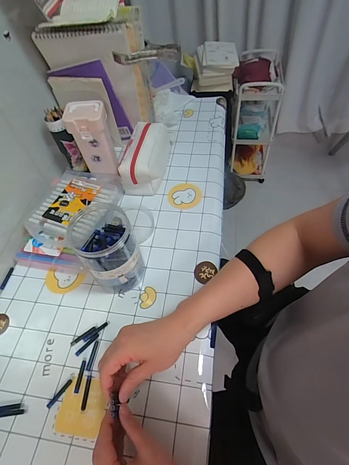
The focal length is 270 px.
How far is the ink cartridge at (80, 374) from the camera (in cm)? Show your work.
Edge pixels: (85, 358), (75, 393)
Actual span ≈ 5.8 cm
Span in pixels = √((85 − 75)² + (393 − 358)²) = 36 px
Distance = focal length × actual span ÷ span in pixels = 270 × 5.8 ÷ 36 = 43.5 cm
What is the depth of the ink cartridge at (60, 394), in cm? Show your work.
Edge pixels: (72, 378), (46, 408)
Actual span ≈ 6.0 cm
Span in pixels = √((72 − 46)² + (408 − 378)²) = 40 px
Distance = focal length × actual span ÷ span in pixels = 270 × 6.0 ÷ 40 = 40.5 cm
